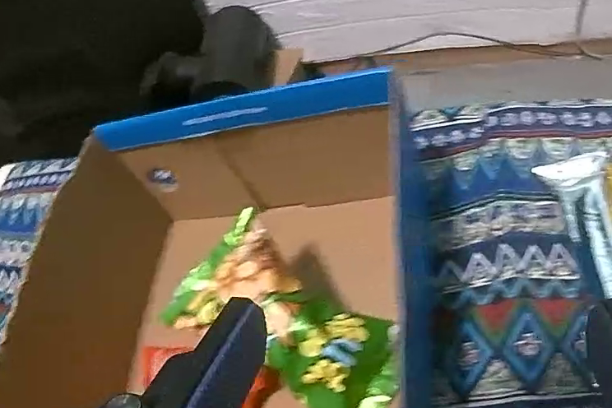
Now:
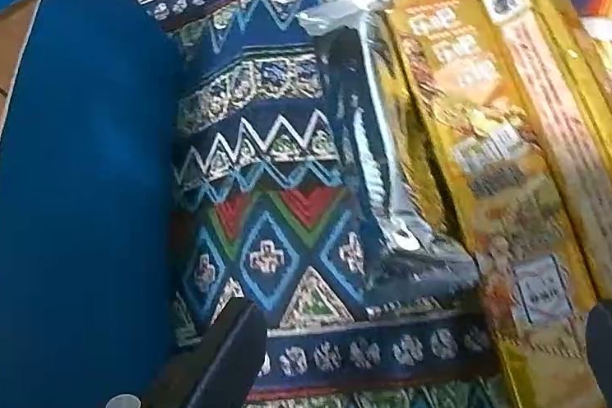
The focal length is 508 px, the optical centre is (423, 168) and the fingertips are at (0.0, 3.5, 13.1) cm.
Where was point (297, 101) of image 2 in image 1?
[543, 235]
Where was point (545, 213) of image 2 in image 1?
out of view
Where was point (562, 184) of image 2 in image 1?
out of view
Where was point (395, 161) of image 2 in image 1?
out of view
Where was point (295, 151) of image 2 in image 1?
[544, 271]
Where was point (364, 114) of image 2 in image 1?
[606, 250]
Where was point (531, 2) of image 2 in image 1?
out of view
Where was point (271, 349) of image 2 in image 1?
out of view
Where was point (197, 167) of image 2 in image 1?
[454, 276]
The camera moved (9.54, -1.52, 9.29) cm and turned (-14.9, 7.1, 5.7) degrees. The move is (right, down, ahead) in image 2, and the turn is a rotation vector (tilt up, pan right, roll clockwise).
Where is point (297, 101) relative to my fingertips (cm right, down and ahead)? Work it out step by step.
Match in image 1: (543, 235)
Lens distortion: small
Corrected for the turn = (543, 235) rotated by (14.9, -7.1, -5.7) degrees = (477, 93)
Disparity in x = 477 − 297 = 180 px
Pixels from centre = 477 − 423 = 54 px
Depth = (focal length × move right − pixels from centre × move ahead) / disparity = (508 × 9.54 − 54 × 9.29) / 180 = (4846.32 − 501.66) / 180 = 4344.66 / 180 = 24.1 cm
Right of the camera ≈ -6.2 cm
Down from the camera ≈ -3.3 cm
Offset = (right, down, depth) − fingertips = (-6.2, -3.3, 24.1) − (0.0, 3.5, 13.1) = (-6.2, -6.8, 11.0) cm
Between the fingers? no
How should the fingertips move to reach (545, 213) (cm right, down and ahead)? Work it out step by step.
Match in image 1: out of view, so can't triangulate
Estimated depth ≈ 18.9 cm
Right of the camera ≈ 4.7 cm
Down from the camera ≈ 1.7 cm
Offset = (right, down, depth) − fingertips = (4.7, 1.7, 18.9) − (0.0, 3.5, 13.1) = (4.7, -1.8, 5.8) cm
Between the fingers? no
